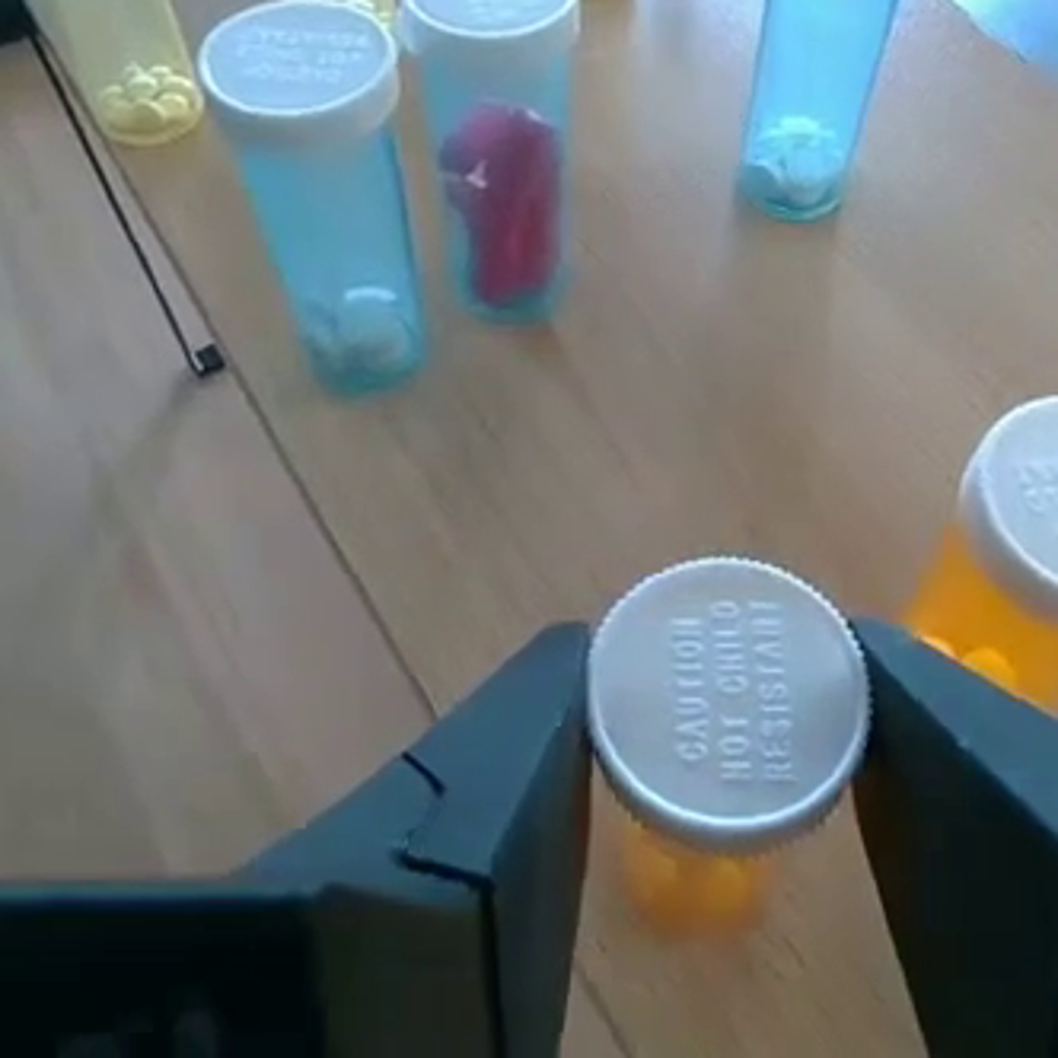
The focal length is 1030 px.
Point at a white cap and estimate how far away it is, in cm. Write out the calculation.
Pixel: (728, 664)
Endpoints: (728, 559), (728, 852)
Span in pixels = 852 - 559 = 293 px
Actual span ≈ 2.6 cm
Depth = focal length × actual span / span in pixels = 1030 × 2.6 / 293 = 9.1 cm
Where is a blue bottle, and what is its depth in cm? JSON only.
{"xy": [297, 55], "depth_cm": 13.8}
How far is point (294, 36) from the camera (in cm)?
13.9
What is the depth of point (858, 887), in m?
0.141
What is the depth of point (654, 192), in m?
0.208
